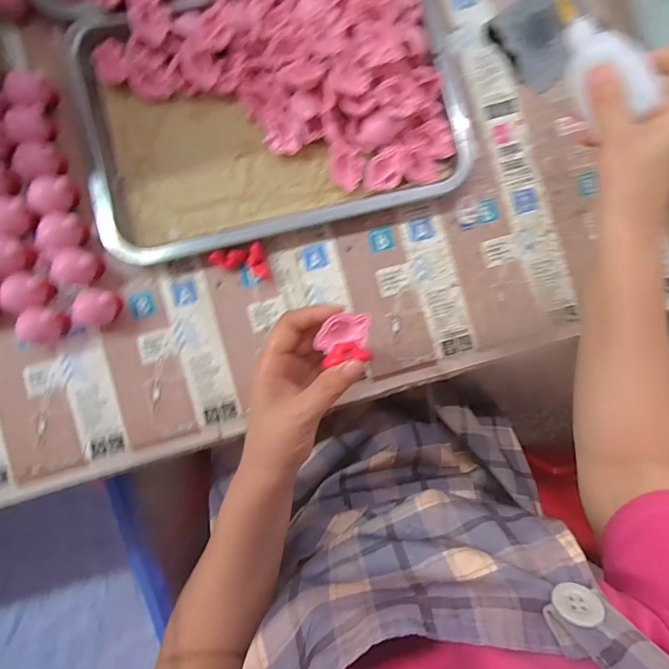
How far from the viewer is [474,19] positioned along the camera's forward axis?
379 mm

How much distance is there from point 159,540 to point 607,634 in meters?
0.565

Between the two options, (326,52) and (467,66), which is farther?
(467,66)

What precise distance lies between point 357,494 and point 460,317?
19.3cm

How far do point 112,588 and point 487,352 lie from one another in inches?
24.96

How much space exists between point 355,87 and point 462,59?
0.116 meters

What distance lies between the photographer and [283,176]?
1.220ft

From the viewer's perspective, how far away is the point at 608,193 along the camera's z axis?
11.47 inches

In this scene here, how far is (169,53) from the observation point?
0.360m

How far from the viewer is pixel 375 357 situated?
0.367 metres

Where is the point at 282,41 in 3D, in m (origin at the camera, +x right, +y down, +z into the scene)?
(-0.042, -0.237, 0.350)

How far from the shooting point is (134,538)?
0.573m

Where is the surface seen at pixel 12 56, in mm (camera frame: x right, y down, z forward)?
(-265, -229, 362)

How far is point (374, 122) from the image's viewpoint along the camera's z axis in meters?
0.348

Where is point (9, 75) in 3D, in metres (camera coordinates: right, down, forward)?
(-0.251, -0.200, 0.340)

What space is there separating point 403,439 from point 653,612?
226 millimetres

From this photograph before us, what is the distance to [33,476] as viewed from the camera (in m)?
0.362

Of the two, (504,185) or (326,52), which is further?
(504,185)

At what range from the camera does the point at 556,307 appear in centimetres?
36.9

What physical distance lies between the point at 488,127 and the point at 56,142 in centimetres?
36.4
